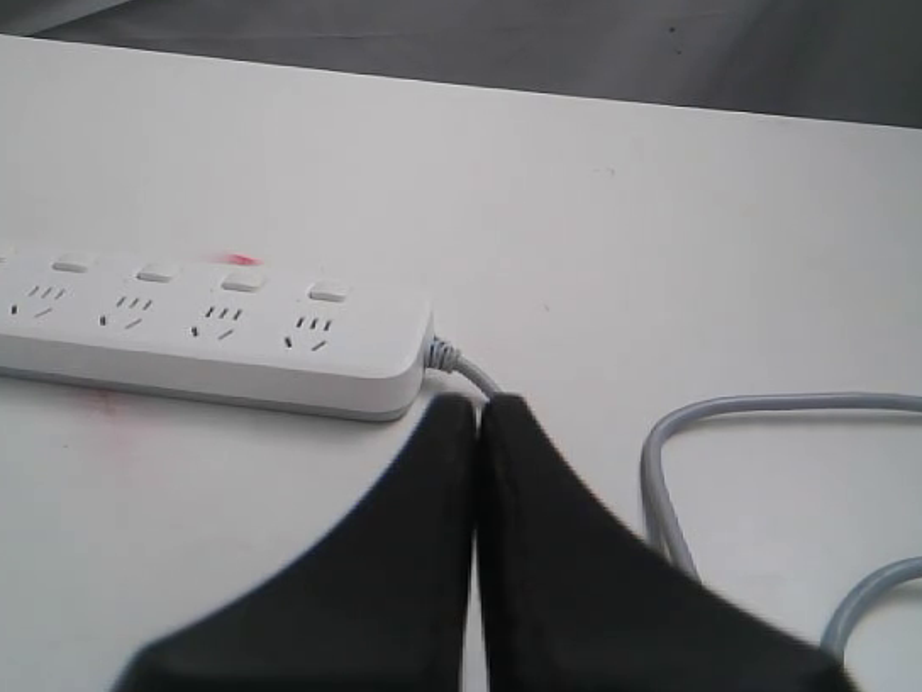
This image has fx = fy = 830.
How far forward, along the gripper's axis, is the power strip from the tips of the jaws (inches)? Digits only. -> 9.8
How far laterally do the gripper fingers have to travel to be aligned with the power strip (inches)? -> 5.0 to the left
